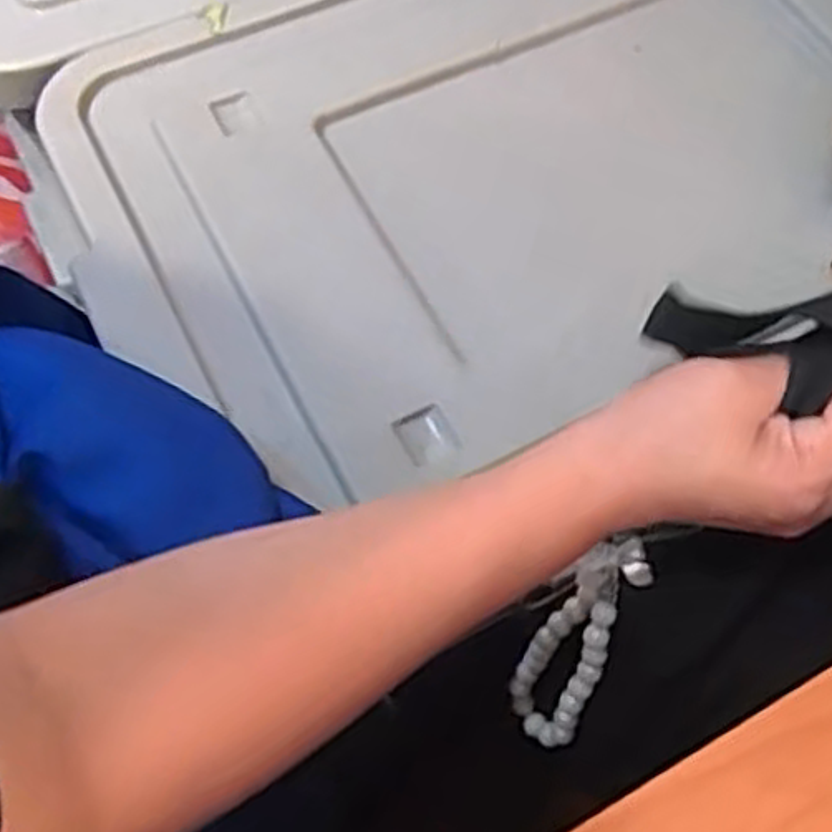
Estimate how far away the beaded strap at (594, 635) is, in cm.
49.1
